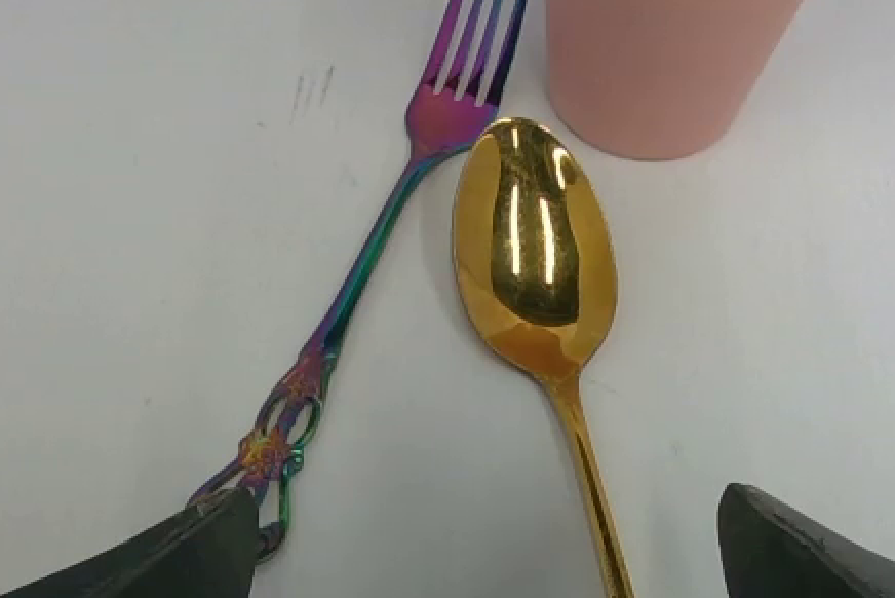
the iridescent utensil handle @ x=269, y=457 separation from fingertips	7.2 centimeters
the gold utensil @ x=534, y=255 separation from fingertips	7.7 centimeters
